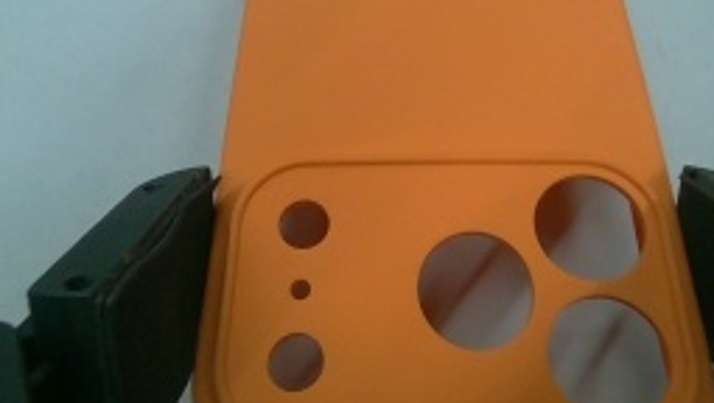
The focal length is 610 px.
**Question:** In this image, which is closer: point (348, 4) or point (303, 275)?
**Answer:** Point (303, 275) is in front.

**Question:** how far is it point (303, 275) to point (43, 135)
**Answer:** That's roughly 8.4 cm.

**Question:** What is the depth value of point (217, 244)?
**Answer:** The camera is 8.6 cm from point (217, 244).

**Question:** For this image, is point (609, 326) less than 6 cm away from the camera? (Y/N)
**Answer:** N.

